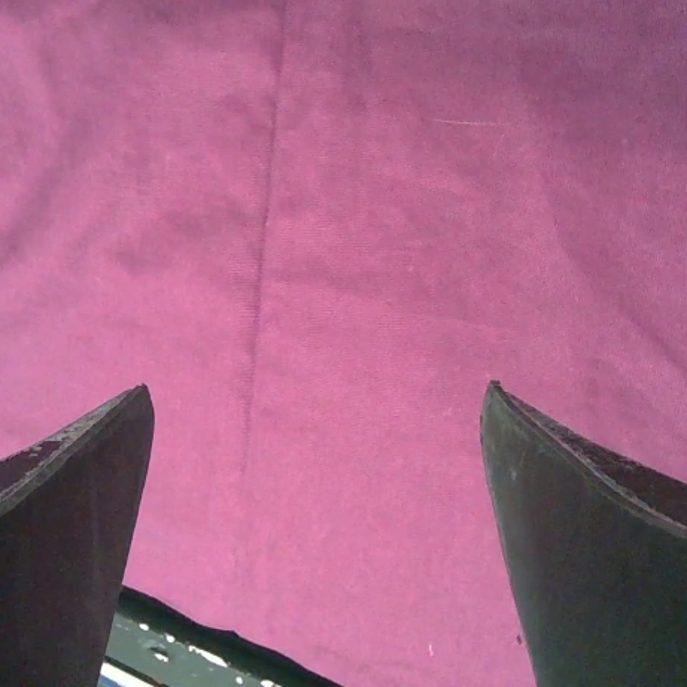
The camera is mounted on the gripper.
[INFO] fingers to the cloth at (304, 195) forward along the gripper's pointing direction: 0.117 m
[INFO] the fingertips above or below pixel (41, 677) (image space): above
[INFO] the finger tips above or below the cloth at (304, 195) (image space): below
